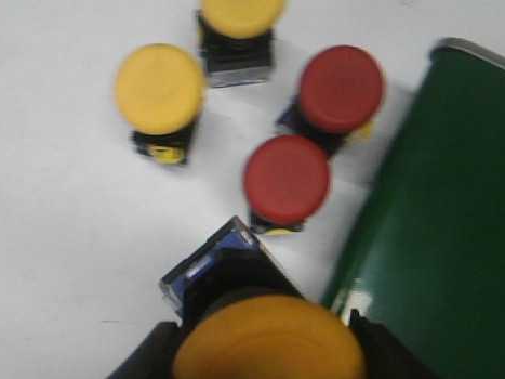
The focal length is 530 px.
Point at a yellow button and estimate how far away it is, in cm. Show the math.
Location: (159, 87)
Edge pixels: (159, 43), (159, 134)
Span in the image = 134 - 43 = 91 px
True span: about 3.8 cm
Distance from the camera = focal length * true span / span in the image = 530 * 3.8 / 91 = 22.1 cm
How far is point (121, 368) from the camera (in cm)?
9.9
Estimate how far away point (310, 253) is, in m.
0.297
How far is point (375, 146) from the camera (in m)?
0.303
